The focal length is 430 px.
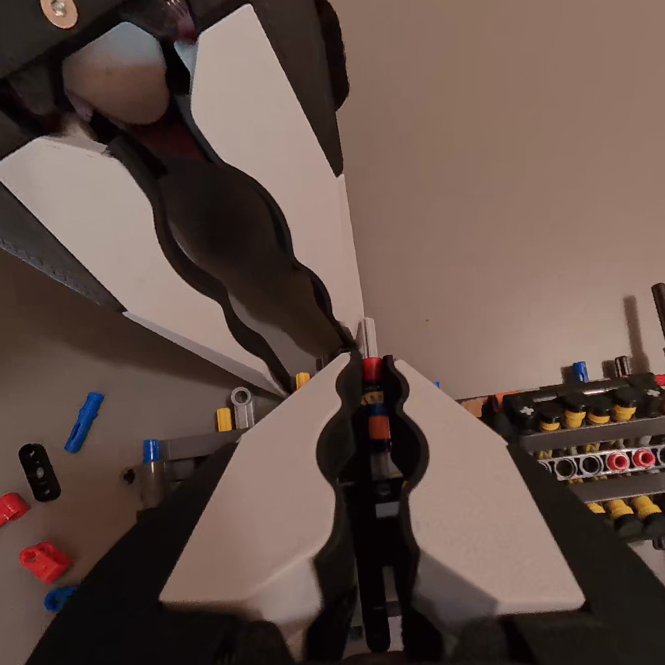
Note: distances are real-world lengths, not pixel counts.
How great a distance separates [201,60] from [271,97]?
0.016 m

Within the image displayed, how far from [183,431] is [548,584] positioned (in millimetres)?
146

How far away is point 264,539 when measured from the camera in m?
0.069

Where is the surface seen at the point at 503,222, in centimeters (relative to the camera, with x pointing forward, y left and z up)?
(17.7, -7.0, 4.2)

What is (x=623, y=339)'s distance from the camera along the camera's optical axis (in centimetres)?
16.0

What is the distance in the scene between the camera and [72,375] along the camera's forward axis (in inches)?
7.17

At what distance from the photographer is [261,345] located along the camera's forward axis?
0.155 meters

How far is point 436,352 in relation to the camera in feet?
0.551

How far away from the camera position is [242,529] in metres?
0.071

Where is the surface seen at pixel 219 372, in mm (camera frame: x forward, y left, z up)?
(176, 43, -19)

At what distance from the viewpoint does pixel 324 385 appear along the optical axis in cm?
11.3

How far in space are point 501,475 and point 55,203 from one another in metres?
0.119

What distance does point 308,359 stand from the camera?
173 mm

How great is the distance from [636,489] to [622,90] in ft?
0.531

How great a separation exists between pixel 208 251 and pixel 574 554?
16.8 centimetres

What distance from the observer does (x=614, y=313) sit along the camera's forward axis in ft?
0.534

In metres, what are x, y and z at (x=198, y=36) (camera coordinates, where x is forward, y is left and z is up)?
(0.112, 0.028, 0.063)

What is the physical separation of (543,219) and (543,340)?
5.0cm
